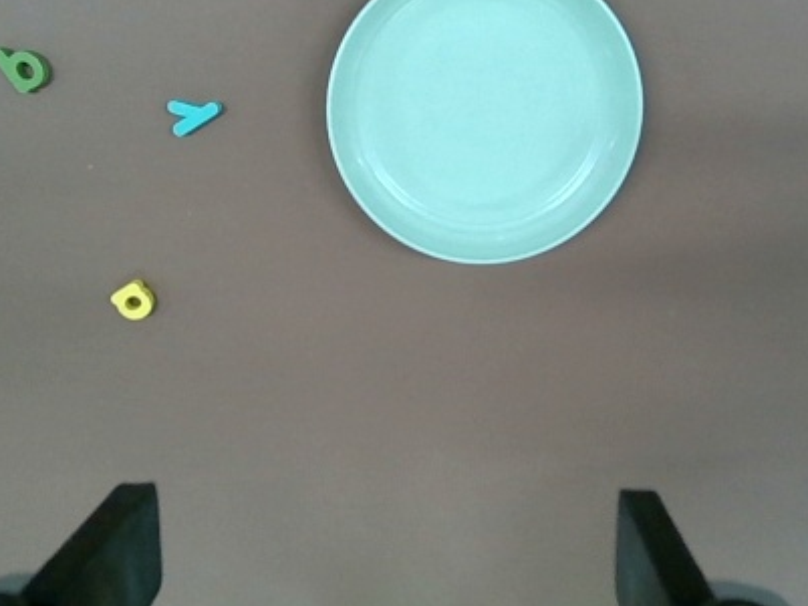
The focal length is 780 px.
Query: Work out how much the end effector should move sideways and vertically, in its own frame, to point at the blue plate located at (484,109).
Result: Move the gripper 2 inches to the right and 4 inches up.
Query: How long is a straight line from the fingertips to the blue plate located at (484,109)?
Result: Estimated at 15 inches.
